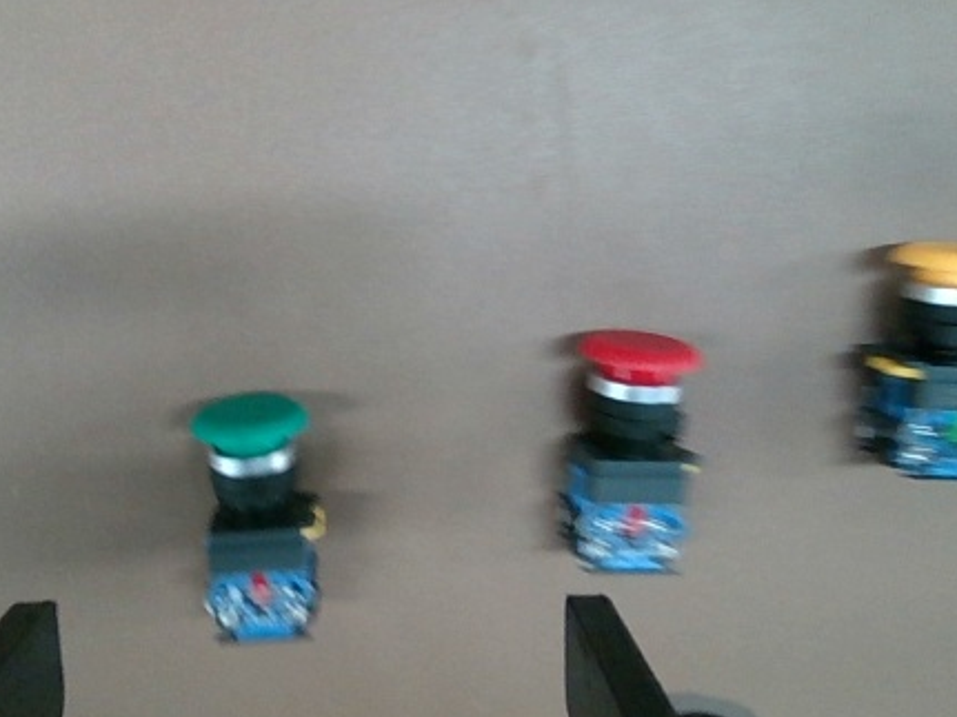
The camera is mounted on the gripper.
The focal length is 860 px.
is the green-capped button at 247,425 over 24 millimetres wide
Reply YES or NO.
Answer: YES.
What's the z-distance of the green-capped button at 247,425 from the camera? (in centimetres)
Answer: Its depth is about 28 centimetres.
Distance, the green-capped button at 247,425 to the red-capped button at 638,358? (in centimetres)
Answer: Around 13 centimetres, point to point.
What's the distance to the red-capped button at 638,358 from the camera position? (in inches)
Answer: Estimated at 11 inches.
